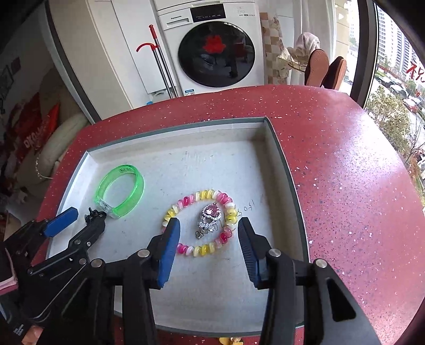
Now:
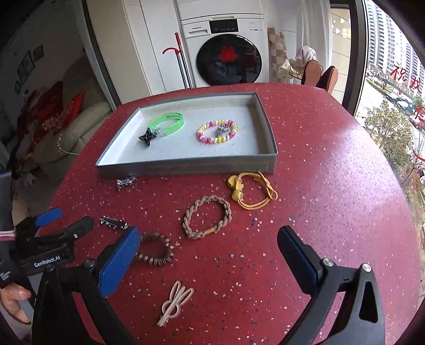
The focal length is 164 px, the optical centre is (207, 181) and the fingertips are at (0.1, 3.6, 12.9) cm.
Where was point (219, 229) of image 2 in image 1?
out of view
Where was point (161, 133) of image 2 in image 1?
[111, 214]
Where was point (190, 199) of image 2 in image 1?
out of view
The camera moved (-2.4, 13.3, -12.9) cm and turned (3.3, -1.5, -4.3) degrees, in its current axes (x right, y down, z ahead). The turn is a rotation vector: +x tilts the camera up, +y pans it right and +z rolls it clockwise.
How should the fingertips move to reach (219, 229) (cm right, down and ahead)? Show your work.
Match in image 1: out of view, so can't triangulate
Depth ≈ 17.8 cm
Right of the camera ≈ 1.3 cm
Down from the camera ≈ 5.5 cm
From the fingertips = (right, down, depth) - fingertips = (1.3, 5.5, 17.8) - (0.1, 3.6, 12.9) = (1.2, 1.9, 4.9) cm
Between the fingers? no
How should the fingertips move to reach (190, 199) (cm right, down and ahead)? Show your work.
Match in image 1: out of view, so can't triangulate
Depth ≈ 21.0 cm
Right of the camera = (x - centre x) × depth / focal length = (190 - 207) × 21.0 / 164 = -2.2 cm
Down from the camera = (y - centre y) × depth / focal length = (199 - 181) × 21.0 / 164 = 2.3 cm
From the fingertips = (right, down, depth) - fingertips = (-2.2, 2.3, 21.0) - (0.1, 3.6, 12.9) = (-2.3, -1.3, 8.1) cm
Between the fingers? no
